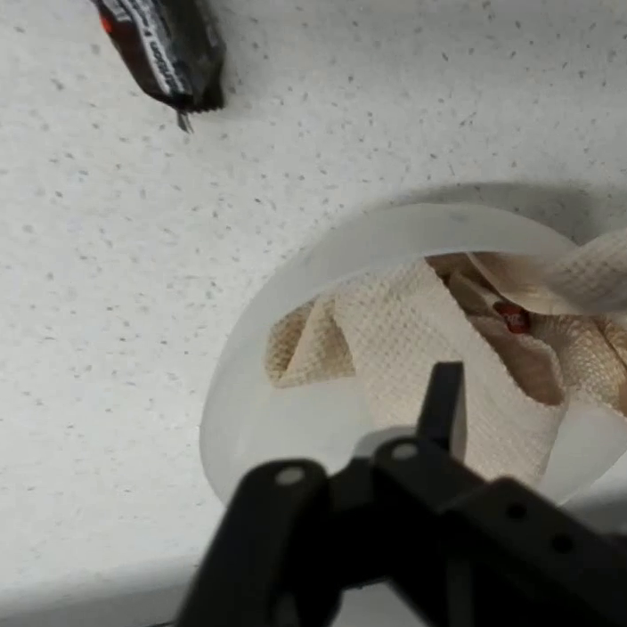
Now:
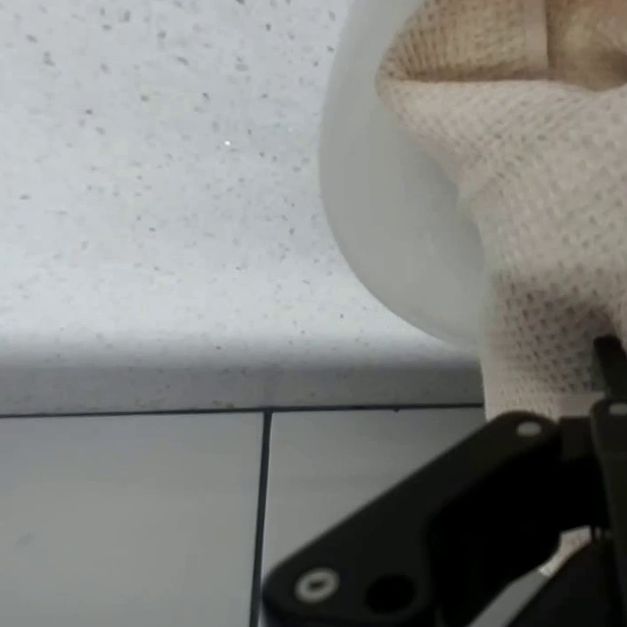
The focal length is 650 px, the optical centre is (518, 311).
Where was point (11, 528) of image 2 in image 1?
out of view
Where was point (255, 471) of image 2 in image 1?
out of view
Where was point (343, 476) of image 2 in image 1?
out of view
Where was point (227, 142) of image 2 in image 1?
[172, 424]
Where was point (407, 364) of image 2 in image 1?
hidden
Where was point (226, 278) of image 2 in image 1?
[191, 513]
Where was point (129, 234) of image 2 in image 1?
[111, 497]
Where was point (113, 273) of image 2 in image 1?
[102, 527]
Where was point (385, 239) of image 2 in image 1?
hidden
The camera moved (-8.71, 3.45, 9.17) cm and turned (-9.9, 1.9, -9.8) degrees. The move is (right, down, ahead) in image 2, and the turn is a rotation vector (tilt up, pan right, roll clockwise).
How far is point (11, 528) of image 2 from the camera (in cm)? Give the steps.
Same point in image 1: out of view, so can't triangulate
Estimated depth ~ 34.8 cm
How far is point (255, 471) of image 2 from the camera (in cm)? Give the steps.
Same point in image 1: out of view, so can't triangulate
Estimated depth ~ 39.9 cm
